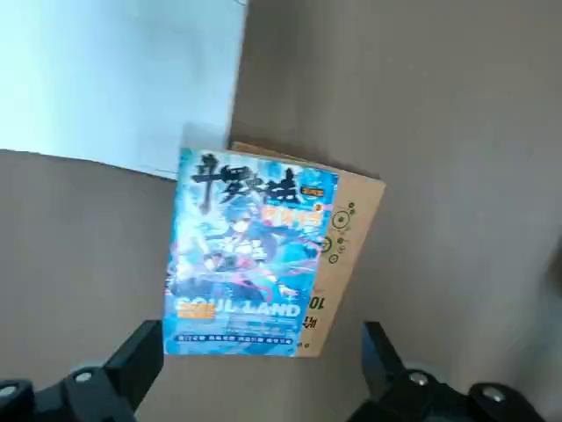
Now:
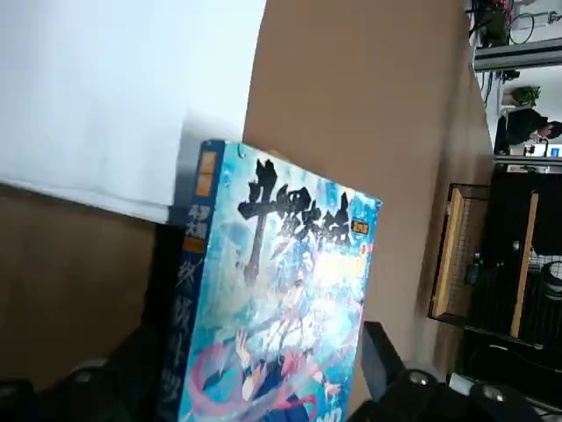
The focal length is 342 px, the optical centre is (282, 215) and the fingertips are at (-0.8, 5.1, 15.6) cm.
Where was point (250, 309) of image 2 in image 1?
[207, 226]
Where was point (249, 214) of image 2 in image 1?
[199, 180]
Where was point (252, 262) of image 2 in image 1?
[206, 203]
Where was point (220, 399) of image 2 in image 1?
[191, 262]
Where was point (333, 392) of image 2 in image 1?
[289, 293]
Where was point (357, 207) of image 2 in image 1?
[308, 177]
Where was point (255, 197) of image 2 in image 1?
[202, 172]
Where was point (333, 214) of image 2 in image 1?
[276, 182]
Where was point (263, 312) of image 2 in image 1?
[217, 230]
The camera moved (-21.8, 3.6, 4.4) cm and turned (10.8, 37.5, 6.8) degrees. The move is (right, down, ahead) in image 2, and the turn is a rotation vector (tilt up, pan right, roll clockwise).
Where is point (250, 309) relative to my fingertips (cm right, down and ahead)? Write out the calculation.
In image 1: (207, 226)
Lens distortion: small
Corrected for the turn = (207, 226) rotated by (-10.8, -37.5, -6.8) degrees = (-125, 351)
Shift in x = -125 - 250 = -375 px
Pixels from centre = -125 - 282 = -407 px
Depth = (focal length * move right - pixels from centre * move ahead) / shift = (342 * (-21.8) - (-407) * 4.4) / (-375) = (-7455.6 - (-1790.8)) / (-375) = -5664.8 / (-375) = 15.1 cm
Right of the camera = (x - centre x) * depth / focal length = (250 - 282) * 15.1 / 342 = -1.4 cm
Down from the camera = (y - centre y) * depth / focal length = (309 - 215) * 15.1 / 342 = 4.2 cm
From the fingertips = (right, down, depth) - fingertips = (-1.4, 4.2, 15.1) - (-0.8, 5.1, 15.6) = (-0.6, -0.9, -0.5) cm
Between the fingers? yes
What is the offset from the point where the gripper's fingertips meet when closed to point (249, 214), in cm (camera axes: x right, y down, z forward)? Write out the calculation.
In image 1: (199, 180)
Lens distortion: small
Corrected for the turn = (199, 180) rotated by (-10.8, -37.5, -6.8) degrees = (-145, 281)
Shift in x = -145 - 249 = -394 px
Pixels from centre = -145 - 282 = -427 px
Depth = (focal length * move right - pixels from centre * move ahead) / shift = (342 * (-21.8) - (-427) * 4.4) / (-394) = (-7455.6 - (-1878.8)) / (-394) = -5576.8 / (-394) = 14.2 cm
Right of the camera = (x - centre x) * depth / focal length = (249 - 282) * 14.2 / 342 = -1.4 cm
Down from the camera = (y - centre y) * depth / focal length = (214 - 215) * 14.2 / 342 = 0.0 cm
From the fingertips = (right, down, depth) - fingertips = (-1.4, 0.0, 14.2) - (-0.8, 5.1, 15.6) = (-0.6, -5.1, -1.4) cm
Between the fingers? no
